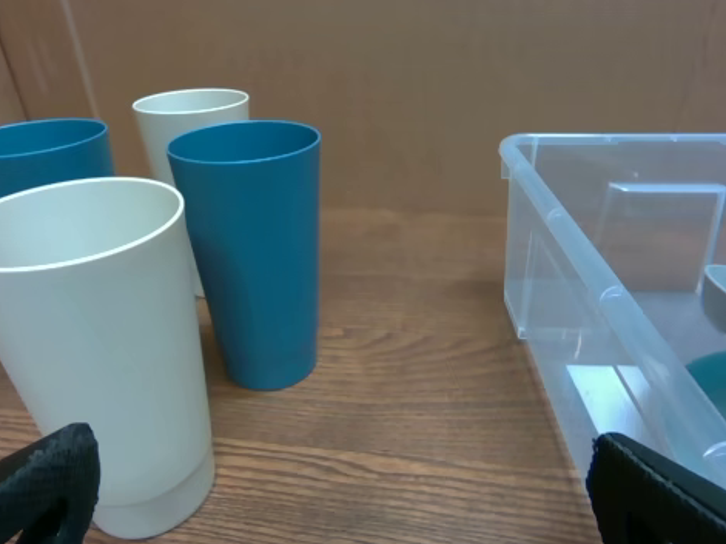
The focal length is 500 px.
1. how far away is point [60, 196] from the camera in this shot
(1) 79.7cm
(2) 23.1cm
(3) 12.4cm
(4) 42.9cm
2
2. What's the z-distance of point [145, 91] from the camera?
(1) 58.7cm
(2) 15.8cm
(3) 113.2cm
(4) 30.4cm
1
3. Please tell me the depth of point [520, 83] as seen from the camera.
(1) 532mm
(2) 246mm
1
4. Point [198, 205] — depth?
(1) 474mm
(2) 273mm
2
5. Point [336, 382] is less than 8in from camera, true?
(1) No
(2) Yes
1
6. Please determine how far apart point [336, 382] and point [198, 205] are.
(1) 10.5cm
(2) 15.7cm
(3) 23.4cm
2
